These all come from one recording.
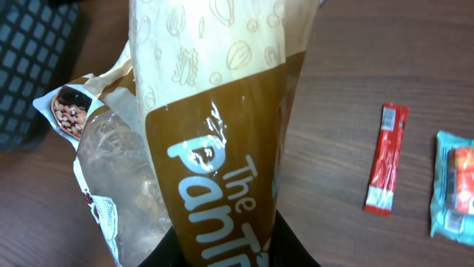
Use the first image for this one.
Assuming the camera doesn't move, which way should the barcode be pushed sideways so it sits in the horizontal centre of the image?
left
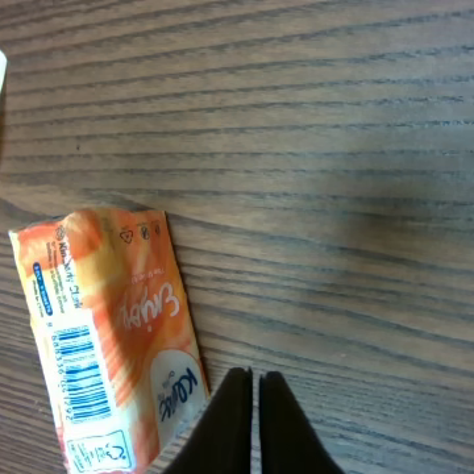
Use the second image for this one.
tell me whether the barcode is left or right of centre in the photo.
left
